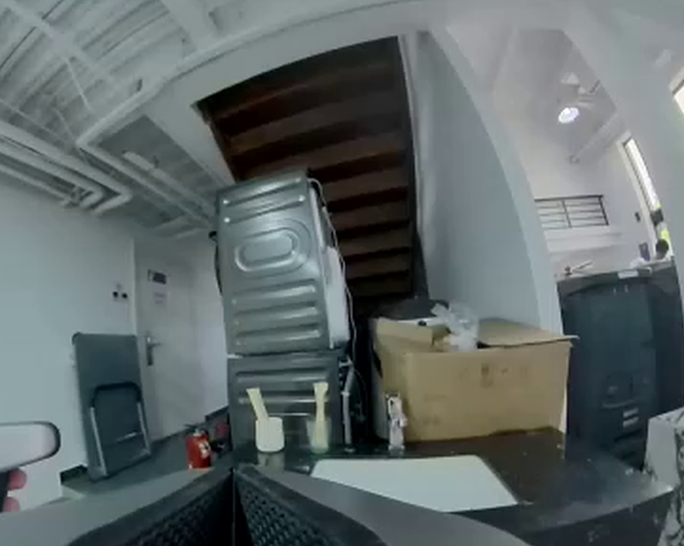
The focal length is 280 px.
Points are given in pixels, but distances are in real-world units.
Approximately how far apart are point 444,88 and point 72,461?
333.0cm

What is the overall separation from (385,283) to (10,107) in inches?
132.72

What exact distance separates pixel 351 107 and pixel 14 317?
2626 millimetres

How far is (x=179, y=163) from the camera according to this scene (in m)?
2.212

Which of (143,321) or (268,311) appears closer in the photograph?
(268,311)

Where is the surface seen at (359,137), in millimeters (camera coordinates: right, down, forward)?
(153, -952, 2053)

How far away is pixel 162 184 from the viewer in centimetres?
204.0

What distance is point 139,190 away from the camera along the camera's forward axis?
6.540 feet

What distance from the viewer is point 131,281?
220.7 centimetres

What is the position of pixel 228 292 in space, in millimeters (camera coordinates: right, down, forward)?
(-508, 83, 1232)

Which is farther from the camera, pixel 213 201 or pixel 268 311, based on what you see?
pixel 213 201

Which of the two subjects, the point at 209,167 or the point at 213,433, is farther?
the point at 209,167

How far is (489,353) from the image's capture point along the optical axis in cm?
82.9

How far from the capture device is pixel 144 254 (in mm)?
2472

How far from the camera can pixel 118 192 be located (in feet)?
6.099

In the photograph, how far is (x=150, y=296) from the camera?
2435mm

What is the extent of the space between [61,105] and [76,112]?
119 millimetres

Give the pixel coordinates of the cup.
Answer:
(268, 436)
